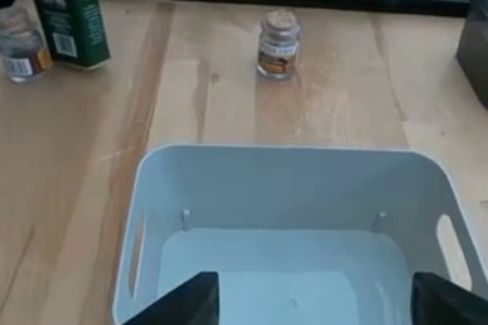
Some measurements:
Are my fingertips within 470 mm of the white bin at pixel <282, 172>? Yes
